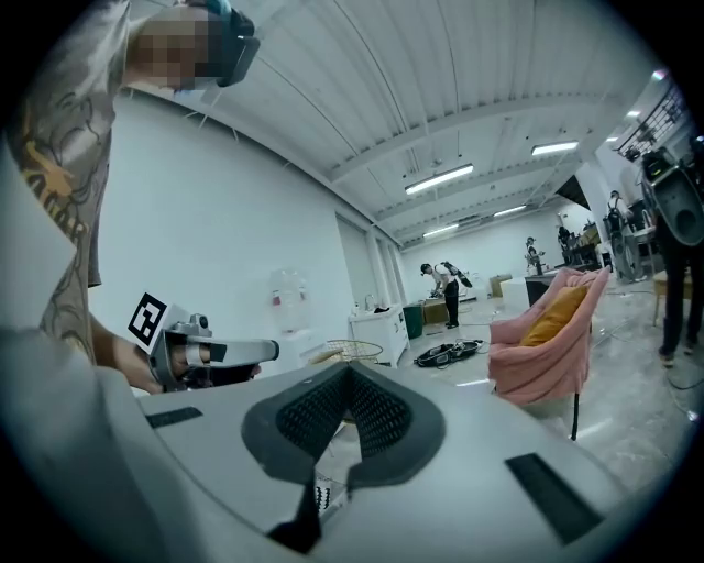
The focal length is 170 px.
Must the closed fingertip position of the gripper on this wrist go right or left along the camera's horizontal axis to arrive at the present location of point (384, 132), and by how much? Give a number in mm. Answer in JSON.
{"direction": "right", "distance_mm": 485}

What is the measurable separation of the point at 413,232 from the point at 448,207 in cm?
146.8

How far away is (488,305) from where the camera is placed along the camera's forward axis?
4.124m

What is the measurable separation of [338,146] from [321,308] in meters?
2.196

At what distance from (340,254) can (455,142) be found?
8.949ft

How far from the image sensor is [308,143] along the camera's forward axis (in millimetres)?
1794

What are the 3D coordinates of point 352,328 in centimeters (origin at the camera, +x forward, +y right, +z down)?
(218.2, 4.0, 62.0)

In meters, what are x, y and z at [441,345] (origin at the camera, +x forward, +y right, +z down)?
(2.094, 1.295, 0.901)

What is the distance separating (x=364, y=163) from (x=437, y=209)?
3537 mm

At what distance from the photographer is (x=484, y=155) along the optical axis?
226.4cm

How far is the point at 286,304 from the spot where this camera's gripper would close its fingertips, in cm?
114.2

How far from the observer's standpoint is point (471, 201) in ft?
13.792

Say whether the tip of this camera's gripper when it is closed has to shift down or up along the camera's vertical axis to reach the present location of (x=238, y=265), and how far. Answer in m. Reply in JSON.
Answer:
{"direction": "up", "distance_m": 0.174}

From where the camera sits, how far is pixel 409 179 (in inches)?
119.21

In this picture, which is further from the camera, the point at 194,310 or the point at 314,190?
the point at 314,190

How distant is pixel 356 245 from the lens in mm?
3684

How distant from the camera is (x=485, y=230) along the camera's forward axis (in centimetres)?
491.6

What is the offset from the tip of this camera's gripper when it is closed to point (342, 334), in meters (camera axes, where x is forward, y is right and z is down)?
(1.897, -0.078, 0.601)

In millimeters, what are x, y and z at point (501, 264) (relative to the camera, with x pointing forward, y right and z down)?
(4677, 5324, -613)

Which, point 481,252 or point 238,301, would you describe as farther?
point 481,252

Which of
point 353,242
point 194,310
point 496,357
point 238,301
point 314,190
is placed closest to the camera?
point 496,357

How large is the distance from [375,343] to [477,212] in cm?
544.6

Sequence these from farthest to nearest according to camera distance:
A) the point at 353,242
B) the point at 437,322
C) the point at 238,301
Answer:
the point at 437,322, the point at 353,242, the point at 238,301

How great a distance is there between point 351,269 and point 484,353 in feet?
8.197

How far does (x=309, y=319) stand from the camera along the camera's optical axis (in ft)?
4.124

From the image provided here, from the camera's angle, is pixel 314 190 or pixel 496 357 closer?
pixel 496 357

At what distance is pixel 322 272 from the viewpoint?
200.2cm
